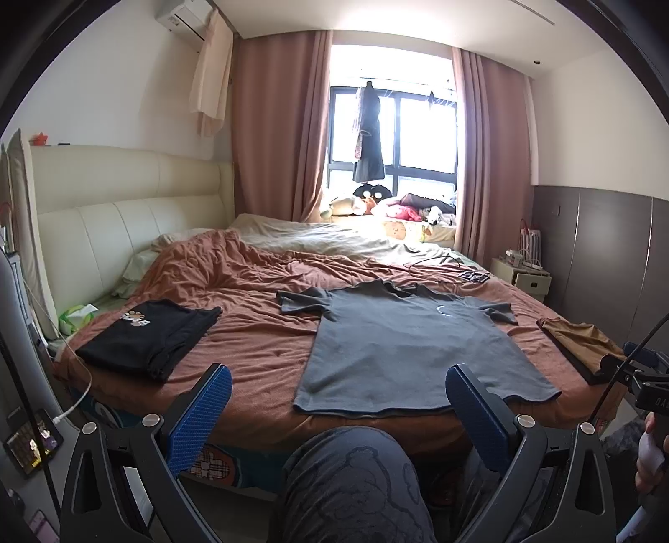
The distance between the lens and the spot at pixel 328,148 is 2.6 m.
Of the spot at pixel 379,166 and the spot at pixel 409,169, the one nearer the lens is the spot at pixel 379,166.
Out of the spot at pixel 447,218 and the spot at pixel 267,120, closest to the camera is the spot at pixel 267,120.
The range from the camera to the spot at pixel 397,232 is 2.0 m.
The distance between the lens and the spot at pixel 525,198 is 1.7 m.
